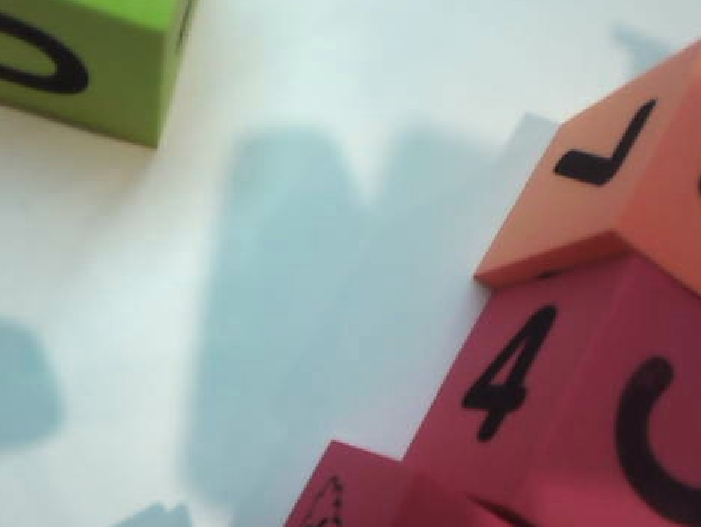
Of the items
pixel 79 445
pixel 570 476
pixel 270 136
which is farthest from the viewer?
pixel 270 136

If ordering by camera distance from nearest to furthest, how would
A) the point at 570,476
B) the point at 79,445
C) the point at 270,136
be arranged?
the point at 570,476, the point at 79,445, the point at 270,136

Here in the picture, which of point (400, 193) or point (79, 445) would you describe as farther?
point (400, 193)

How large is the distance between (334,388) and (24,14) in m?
0.092

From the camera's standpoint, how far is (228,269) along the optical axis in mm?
146

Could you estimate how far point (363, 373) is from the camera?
0.151m

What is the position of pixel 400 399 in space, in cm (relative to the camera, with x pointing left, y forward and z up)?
(-1.1, 15.3, -3.1)

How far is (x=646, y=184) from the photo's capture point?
12.1 cm

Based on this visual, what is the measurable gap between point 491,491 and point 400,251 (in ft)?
0.211

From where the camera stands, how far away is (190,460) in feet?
0.446

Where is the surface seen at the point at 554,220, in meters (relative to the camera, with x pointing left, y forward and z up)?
(-0.042, 0.144, 0.009)

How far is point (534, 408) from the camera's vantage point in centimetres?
11.5

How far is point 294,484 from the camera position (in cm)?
14.1

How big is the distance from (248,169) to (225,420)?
5.5 centimetres

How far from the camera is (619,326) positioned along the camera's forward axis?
11.4 centimetres

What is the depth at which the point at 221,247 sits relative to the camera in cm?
14.6

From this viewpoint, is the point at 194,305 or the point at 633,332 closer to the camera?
the point at 633,332

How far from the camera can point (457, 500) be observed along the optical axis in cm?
10.1

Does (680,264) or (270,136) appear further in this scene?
(270,136)

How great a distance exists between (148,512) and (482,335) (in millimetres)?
81

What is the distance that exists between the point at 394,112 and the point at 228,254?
5.4 centimetres

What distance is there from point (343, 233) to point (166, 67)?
0.057 m

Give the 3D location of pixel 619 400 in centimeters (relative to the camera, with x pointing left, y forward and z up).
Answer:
(-4.4, 11.2, -2.2)
